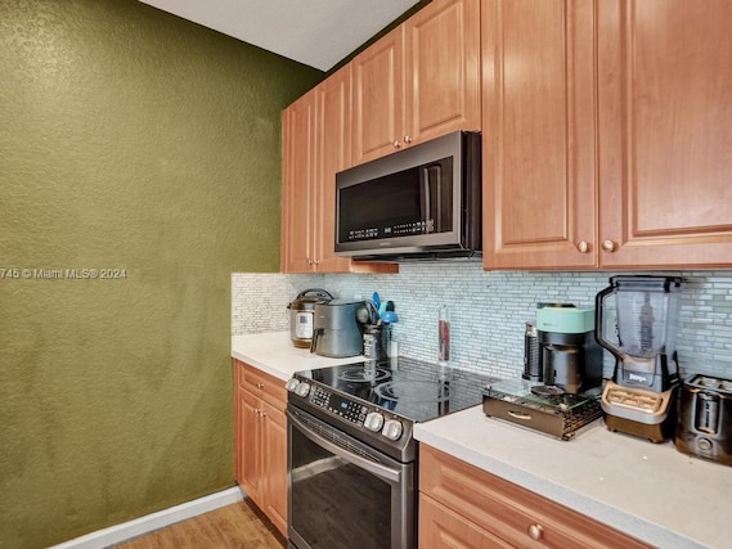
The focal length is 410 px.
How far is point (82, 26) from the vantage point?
6.39 ft

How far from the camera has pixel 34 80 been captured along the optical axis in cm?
185

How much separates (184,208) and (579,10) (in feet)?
6.44

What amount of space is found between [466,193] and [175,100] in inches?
67.7

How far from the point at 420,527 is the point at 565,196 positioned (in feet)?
3.39

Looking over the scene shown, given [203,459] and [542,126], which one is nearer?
[542,126]

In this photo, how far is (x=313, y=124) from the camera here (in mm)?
2247

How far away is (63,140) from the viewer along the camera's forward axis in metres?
1.91

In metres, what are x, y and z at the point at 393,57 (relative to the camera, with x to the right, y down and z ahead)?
(0.11, -0.91, 1.72)

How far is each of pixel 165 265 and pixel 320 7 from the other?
1545 millimetres

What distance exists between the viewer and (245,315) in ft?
8.08

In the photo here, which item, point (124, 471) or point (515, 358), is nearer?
point (515, 358)

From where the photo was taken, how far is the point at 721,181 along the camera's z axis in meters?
0.88

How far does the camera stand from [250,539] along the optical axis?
2.07 meters

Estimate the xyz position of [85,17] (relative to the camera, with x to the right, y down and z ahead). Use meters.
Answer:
(-1.33, -1.22, 1.95)

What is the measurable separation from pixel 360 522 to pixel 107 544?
1.48 metres

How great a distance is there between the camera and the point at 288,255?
2.50 meters

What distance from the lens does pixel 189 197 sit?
225 centimetres

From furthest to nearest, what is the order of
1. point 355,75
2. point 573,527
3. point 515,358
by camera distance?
point 355,75 > point 515,358 > point 573,527

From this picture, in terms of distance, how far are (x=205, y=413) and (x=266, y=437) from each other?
501 mm

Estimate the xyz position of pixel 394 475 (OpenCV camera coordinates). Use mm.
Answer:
(84, 593, 1209)

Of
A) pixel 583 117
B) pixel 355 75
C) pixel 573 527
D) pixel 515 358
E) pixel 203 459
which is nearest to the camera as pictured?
pixel 573 527

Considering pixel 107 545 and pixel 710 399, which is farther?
pixel 107 545
